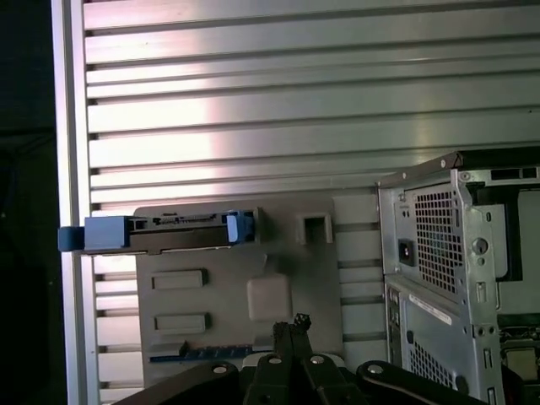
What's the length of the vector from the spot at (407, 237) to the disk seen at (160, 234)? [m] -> Roughly 0.225 m.
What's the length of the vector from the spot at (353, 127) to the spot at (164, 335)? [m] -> Roughly 0.304 m.
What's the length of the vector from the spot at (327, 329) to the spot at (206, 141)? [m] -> Roughly 0.244 m.
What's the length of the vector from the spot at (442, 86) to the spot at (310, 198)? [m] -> Roughly 0.192 m.
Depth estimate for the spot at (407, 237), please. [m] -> Roughly 0.316 m.
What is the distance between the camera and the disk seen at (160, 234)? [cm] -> Roughly 21.5 cm.
